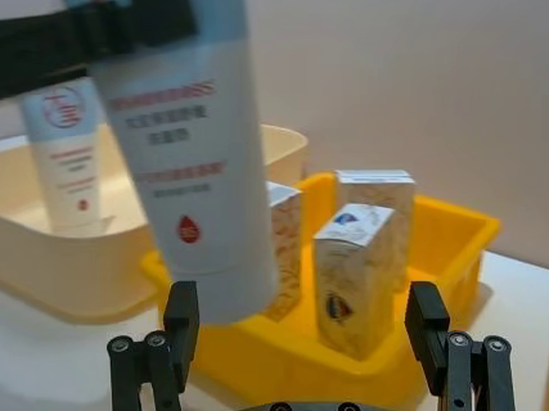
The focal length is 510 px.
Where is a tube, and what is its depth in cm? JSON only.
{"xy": [58, 113], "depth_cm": 45.5}
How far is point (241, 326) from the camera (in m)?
0.28
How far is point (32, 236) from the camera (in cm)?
36.8
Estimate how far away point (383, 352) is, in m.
0.26
